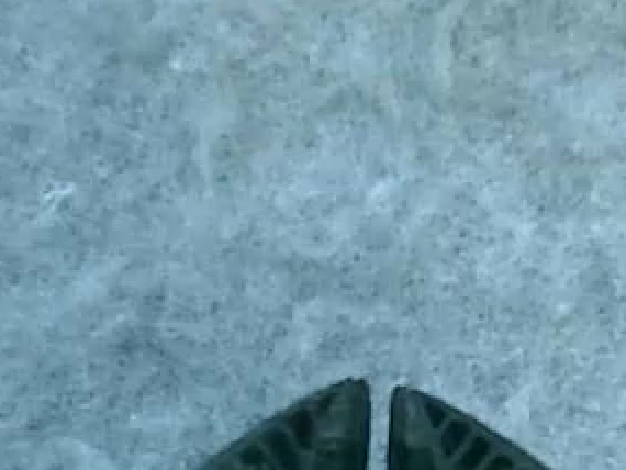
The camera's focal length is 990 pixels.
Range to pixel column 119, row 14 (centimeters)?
about 15.5 cm
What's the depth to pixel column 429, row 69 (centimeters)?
about 14.4 cm
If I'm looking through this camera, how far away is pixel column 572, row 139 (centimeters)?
about 13.8 cm
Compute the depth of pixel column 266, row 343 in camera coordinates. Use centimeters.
about 14.4 cm
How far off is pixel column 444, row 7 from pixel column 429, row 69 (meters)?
about 0.010 m
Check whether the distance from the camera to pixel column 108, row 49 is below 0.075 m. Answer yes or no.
no
